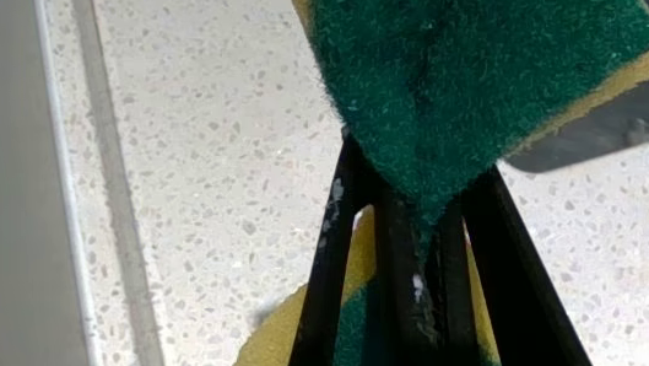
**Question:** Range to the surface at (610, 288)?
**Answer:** 292 mm.

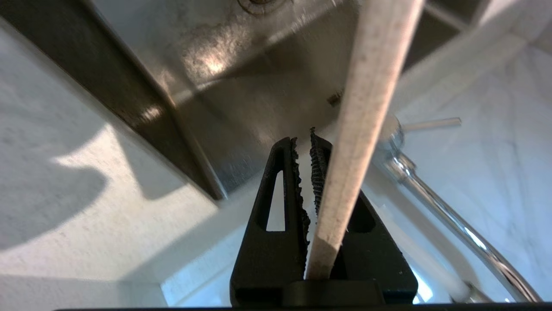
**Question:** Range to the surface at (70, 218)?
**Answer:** 233 mm.

